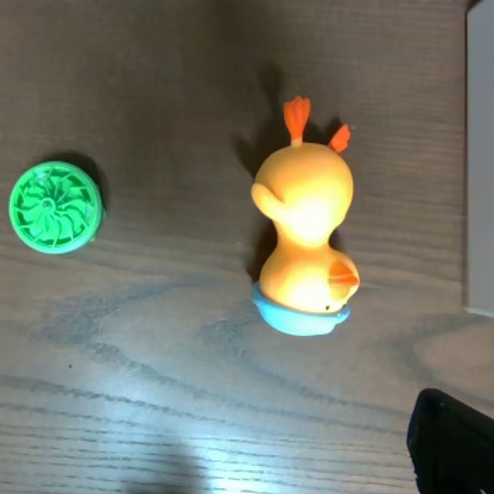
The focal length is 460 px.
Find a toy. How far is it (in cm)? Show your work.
Location: (302, 189)
Edge pixels: (303, 98), (306, 335)
Apparent span = sqrt((306 - 303)^2 + (335 - 98)^2) = 237 px
Physical span ≈ 12.3 cm
Distance from the camera = focal length * physical span / apparent span = 460 * 12.3 / 237 = 23.9 cm
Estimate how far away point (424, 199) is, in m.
0.28
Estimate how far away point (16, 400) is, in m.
0.28
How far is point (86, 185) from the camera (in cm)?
25.6
